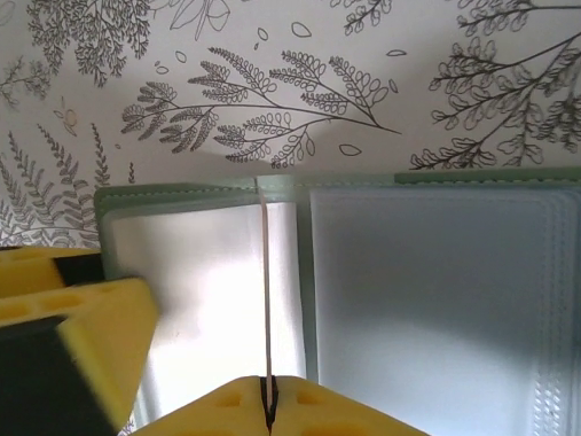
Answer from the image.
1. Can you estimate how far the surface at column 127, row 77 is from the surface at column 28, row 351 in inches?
4.4 in
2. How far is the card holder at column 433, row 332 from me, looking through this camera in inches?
4.7 in
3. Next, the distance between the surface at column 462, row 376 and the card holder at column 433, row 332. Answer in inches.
0.5 in
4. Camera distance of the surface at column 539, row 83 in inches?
4.0 in
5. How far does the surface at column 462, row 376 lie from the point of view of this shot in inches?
4.6 in
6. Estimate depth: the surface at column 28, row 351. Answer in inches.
3.7 in
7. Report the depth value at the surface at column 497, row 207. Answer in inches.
4.2 in
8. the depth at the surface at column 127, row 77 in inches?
6.7 in
